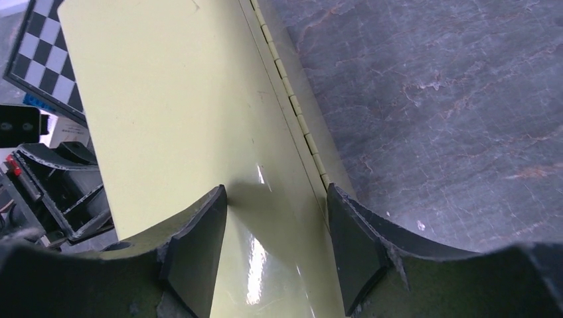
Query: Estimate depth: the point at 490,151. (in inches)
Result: 11.2 in
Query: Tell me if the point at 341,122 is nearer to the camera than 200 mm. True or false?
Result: false
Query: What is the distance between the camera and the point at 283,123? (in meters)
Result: 0.156 m
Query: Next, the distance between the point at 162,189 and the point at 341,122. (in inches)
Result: 8.6 in
